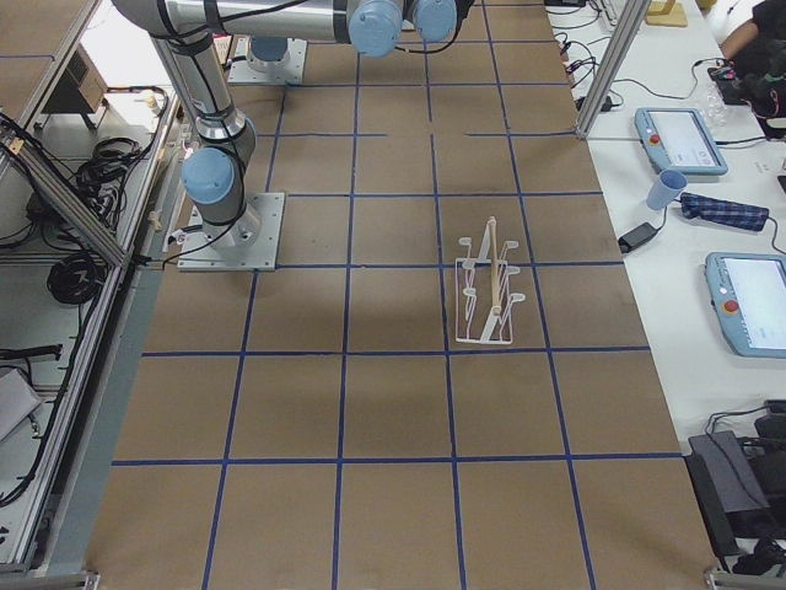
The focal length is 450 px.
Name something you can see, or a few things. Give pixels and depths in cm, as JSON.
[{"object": "aluminium frame post", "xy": [620, 53], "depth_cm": 115.5}, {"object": "blue checkered pouch", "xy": [693, 205], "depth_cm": 133.0}, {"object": "white wire cup rack", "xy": [483, 282], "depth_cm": 114.3}, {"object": "blue cup on desk", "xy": [669, 182], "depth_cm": 131.5}, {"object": "black power adapter", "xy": [626, 242], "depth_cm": 127.4}]
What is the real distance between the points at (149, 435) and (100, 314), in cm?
112.8
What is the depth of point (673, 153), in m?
1.439
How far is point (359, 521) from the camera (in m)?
0.890
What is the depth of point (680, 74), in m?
1.682
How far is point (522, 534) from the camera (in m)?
0.876
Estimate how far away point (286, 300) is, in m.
1.136
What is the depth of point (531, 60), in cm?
160.7
